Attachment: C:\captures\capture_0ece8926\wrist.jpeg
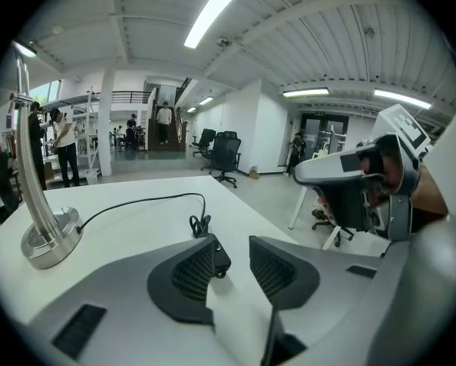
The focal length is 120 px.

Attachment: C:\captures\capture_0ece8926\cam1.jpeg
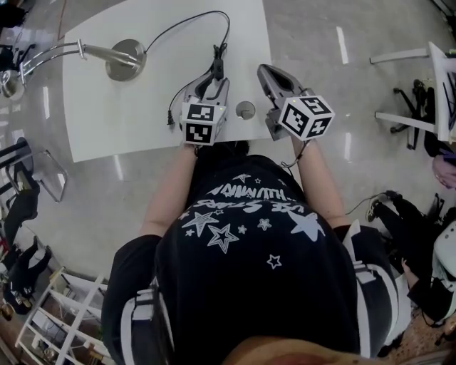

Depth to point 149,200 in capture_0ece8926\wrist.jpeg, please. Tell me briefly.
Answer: About 0.9 feet.
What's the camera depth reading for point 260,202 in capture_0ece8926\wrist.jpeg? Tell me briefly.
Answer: 6.5 feet, roughly.
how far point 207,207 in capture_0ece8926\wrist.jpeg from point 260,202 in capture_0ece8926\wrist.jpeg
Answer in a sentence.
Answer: It's about 5.9 feet.
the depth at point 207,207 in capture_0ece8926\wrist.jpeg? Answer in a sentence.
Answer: It's about 1.0 feet away.
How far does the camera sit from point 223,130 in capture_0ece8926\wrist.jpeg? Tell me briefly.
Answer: 13.2 feet from the camera.
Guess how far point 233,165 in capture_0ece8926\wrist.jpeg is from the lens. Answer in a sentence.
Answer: I'd estimate 8.0 feet.
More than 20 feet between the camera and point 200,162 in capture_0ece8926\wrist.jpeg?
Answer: no
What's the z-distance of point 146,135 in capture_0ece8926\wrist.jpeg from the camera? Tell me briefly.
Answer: 12.3 feet or so.
